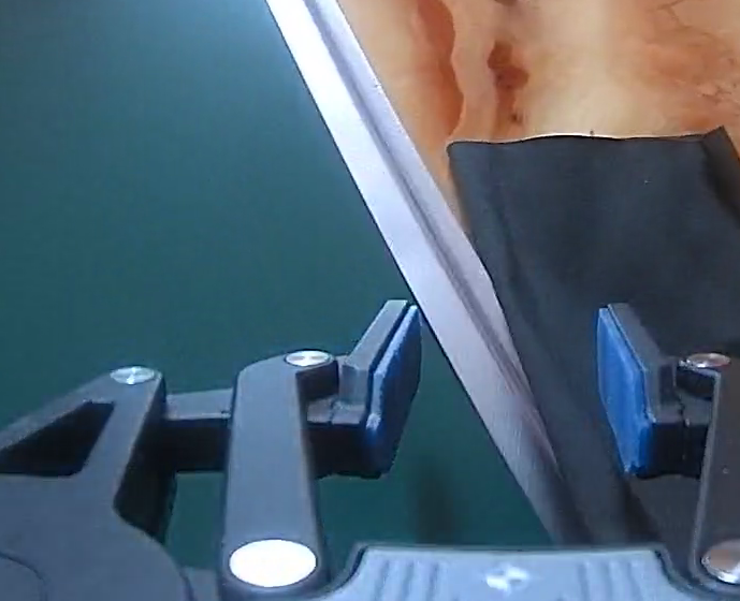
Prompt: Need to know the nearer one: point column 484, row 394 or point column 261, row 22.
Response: point column 484, row 394

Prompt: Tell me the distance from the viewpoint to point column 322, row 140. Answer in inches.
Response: 7.7

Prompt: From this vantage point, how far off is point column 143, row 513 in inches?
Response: 3.0

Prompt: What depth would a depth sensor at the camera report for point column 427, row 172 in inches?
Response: 7.7

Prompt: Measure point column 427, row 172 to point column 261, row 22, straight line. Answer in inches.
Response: 2.4

